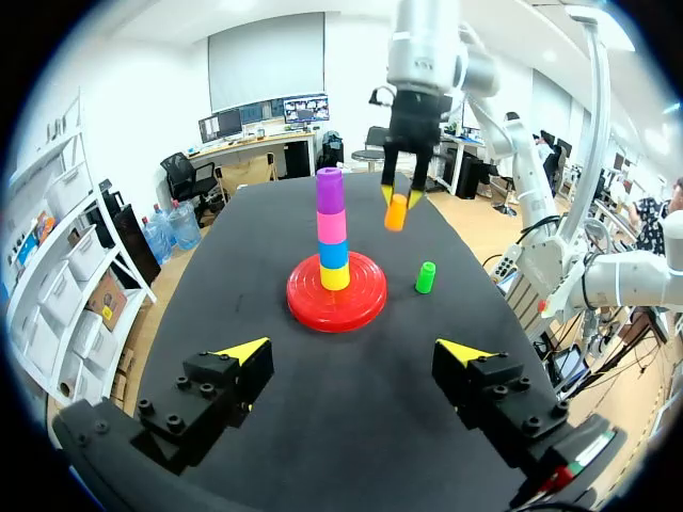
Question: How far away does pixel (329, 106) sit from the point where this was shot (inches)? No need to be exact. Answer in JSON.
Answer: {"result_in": 111}

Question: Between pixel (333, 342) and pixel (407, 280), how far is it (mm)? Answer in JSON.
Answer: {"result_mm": 183}

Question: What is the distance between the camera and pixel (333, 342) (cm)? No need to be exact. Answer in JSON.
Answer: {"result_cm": 31}

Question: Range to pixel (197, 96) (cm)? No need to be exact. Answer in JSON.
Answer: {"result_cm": 208}

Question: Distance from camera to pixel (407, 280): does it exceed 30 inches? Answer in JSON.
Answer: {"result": false}

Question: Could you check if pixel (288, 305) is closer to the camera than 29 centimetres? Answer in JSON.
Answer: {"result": false}

